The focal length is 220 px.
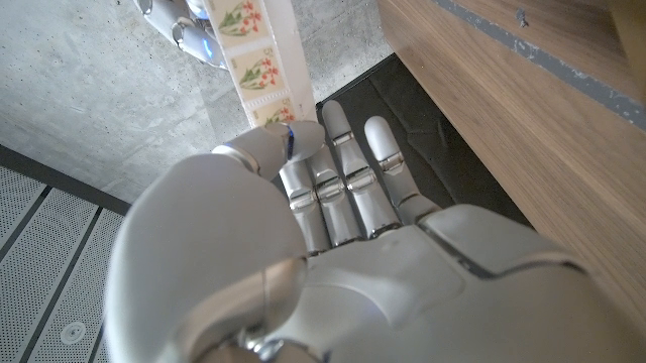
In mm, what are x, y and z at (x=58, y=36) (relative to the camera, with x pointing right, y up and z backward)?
(-835, 445, -723)

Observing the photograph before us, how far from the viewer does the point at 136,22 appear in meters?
0.73

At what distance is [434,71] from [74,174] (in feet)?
5.21

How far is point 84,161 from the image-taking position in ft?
3.48

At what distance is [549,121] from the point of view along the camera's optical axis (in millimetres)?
280

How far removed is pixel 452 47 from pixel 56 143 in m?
1.49

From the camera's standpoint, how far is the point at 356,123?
761 mm

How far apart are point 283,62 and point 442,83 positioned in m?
0.54

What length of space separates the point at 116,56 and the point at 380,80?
935 millimetres

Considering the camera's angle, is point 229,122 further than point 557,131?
Yes

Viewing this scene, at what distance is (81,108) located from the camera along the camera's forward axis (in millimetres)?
885

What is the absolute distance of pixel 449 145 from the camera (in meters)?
0.55

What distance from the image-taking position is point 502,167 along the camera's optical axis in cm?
42.1

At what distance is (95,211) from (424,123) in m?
1.55

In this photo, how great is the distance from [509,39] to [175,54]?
963mm

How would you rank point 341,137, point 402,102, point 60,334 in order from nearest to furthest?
point 341,137, point 402,102, point 60,334

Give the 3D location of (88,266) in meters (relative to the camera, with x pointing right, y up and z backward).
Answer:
(-1.056, -0.335, -1.033)

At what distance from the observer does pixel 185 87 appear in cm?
89.5

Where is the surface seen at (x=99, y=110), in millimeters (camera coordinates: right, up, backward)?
(-878, 285, -902)

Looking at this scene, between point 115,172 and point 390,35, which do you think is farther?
point 115,172

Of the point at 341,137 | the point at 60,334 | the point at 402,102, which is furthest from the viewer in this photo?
the point at 60,334

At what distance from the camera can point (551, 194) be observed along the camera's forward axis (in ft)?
1.06

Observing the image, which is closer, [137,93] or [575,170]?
[575,170]
